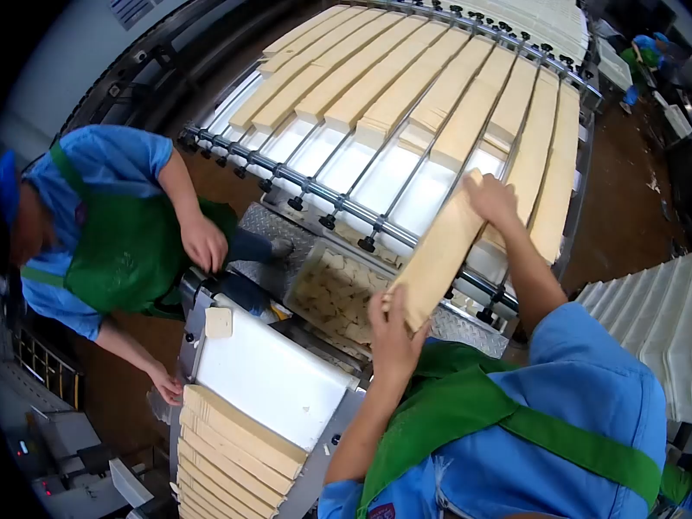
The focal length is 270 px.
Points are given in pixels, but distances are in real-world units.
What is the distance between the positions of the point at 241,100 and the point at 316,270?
965mm

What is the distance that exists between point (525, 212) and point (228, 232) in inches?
35.38

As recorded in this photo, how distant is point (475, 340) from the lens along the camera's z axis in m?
1.271

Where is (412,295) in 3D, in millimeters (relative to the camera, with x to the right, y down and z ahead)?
(99, 55, 390)

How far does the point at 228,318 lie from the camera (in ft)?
2.009

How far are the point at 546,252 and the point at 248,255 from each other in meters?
1.146

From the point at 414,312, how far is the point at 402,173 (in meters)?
0.336

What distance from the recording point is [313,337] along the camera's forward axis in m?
1.481

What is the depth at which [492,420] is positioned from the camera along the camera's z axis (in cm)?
18.6

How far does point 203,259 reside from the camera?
480mm

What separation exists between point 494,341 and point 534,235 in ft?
3.436

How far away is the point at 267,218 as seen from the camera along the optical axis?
5.326ft

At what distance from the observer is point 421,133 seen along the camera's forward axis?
1.886 feet

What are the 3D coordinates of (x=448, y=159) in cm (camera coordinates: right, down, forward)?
(22.4, -22.8, 53.7)

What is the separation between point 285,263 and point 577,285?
2.064m

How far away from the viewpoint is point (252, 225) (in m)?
1.652

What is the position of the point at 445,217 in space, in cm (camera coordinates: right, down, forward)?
(17.3, -7.4, 43.7)

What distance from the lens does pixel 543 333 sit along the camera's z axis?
252 millimetres
